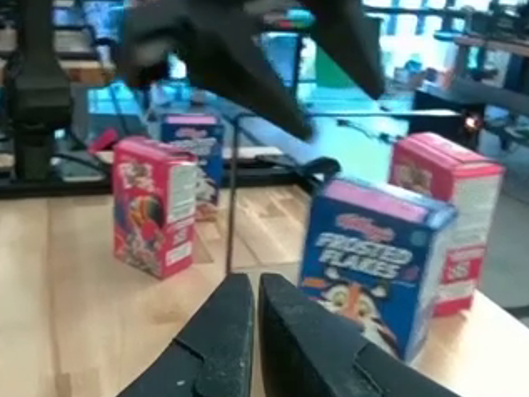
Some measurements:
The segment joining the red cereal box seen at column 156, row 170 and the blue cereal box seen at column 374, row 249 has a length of 0.25 m.
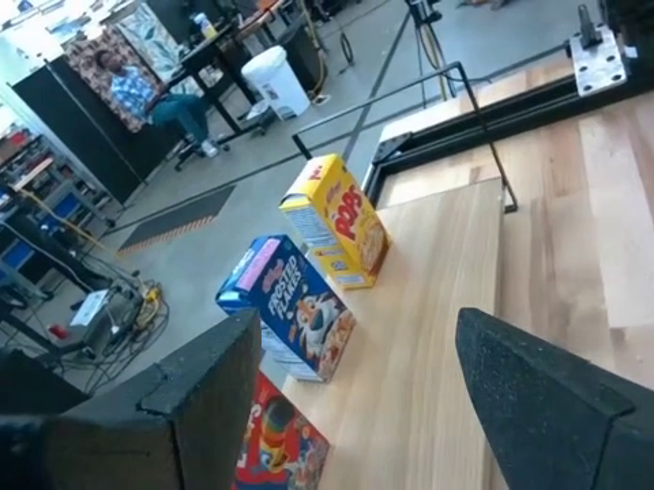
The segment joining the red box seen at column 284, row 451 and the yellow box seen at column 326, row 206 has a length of 0.21 m.
